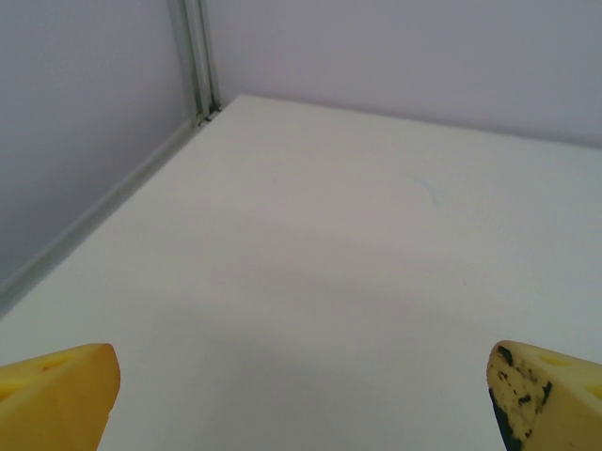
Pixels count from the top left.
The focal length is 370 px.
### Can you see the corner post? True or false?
True

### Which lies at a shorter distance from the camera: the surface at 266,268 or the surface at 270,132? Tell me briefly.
The surface at 266,268.

